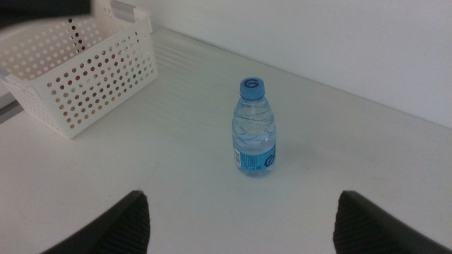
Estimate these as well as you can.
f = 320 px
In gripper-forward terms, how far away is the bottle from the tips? 30.8 cm.
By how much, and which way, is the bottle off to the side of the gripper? Right by 2.9 cm.
